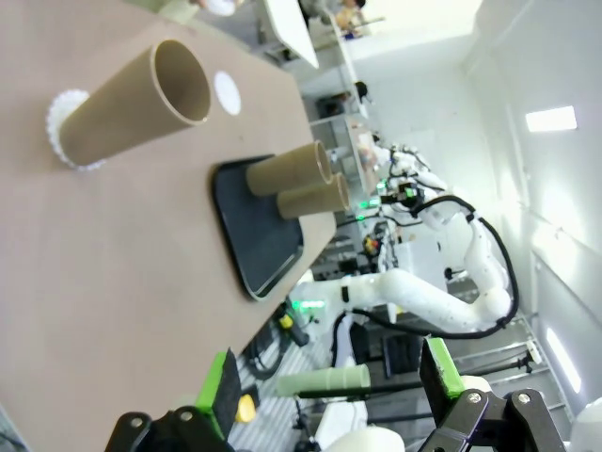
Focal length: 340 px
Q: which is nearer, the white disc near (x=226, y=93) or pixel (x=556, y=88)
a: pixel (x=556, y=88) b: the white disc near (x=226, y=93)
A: b
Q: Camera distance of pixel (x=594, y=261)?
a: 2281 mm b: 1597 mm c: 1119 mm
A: a
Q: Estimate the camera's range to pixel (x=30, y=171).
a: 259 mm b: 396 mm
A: a
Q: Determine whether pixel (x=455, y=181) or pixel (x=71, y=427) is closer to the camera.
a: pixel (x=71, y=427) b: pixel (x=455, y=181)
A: a
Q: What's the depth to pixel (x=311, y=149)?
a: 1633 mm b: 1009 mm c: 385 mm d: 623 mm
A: d
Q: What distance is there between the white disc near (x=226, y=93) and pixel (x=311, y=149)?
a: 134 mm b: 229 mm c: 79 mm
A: b
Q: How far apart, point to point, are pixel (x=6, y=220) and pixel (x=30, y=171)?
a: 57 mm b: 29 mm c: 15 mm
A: a
